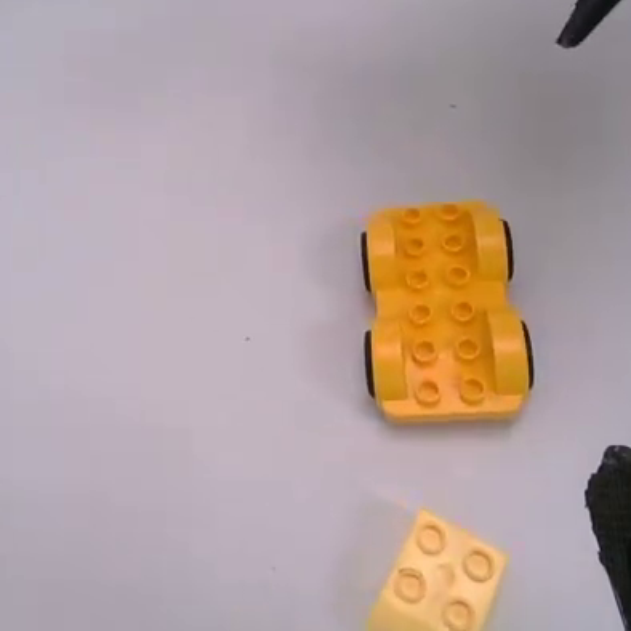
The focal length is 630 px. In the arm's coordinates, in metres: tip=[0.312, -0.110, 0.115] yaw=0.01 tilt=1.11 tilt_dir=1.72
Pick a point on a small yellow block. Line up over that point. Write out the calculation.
Small yellow block: pixel (446, 575)
Where the gripper would land: (399, 595)
Offset right in the image ≈ 0.015 m
Offset up in the image ≈ 0.005 m
Image right, in the arm's axes = (cos(yaw), sin(yaw)) = (cos(0.01), sin(0.01)) = (1.000, 0.010)
Image up, in the arm's axes = (-sin(yaw), cos(yaw)) = (-0.010, 1.000)
Move = offset right · image right + offset up · image up = 0.015 · (1.000, 0.010) + 0.005 · (-0.010, 1.000) = (0.015, 0.005) m
Goal = tip + move = (0.312, -0.110) + (0.015, 0.005) = (0.327, -0.105) m
Length of the move = √(0.015² + 0.005²) = 0.016 m
Lined up before moving (within 0.02 m)? 0.016 < 0.02, so yes
